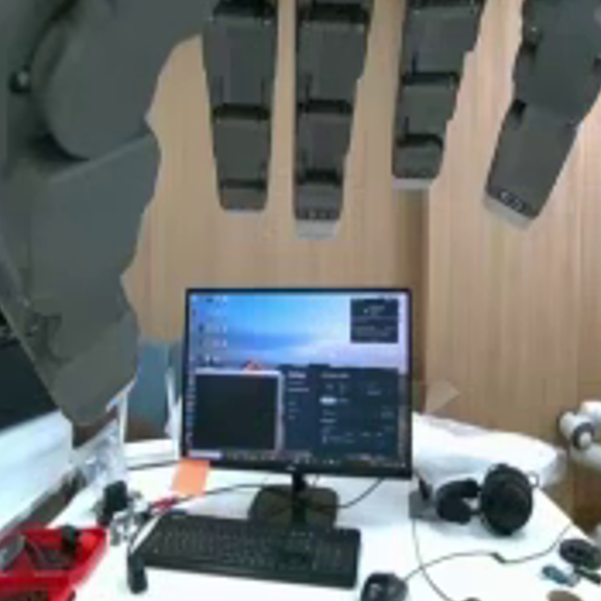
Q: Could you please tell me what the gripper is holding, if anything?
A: The gripper does not appear to be holding anything.
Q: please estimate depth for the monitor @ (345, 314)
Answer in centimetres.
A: 108.5 cm
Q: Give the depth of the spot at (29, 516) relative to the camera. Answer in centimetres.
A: 115.0 cm
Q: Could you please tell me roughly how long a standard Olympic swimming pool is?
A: An Olympic swimming pool is 50 metres long.
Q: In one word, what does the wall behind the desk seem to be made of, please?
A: Wood
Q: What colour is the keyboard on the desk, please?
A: The keyboard is black.
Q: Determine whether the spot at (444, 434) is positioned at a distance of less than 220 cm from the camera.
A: yes
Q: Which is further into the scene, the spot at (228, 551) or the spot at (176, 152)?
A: the spot at (176, 152)
